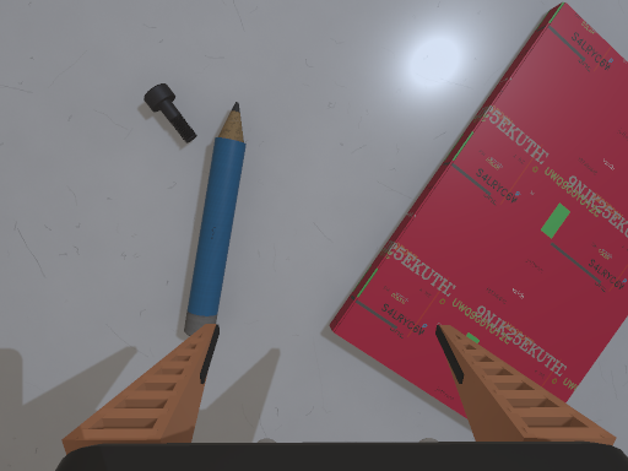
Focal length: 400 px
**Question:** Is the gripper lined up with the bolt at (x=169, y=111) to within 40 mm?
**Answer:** No

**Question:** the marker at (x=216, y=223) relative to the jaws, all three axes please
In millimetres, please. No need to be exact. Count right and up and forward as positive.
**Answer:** (-57, 8, 84)

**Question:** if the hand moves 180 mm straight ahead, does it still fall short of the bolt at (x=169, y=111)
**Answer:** No

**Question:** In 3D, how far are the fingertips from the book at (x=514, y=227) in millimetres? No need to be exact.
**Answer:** 165

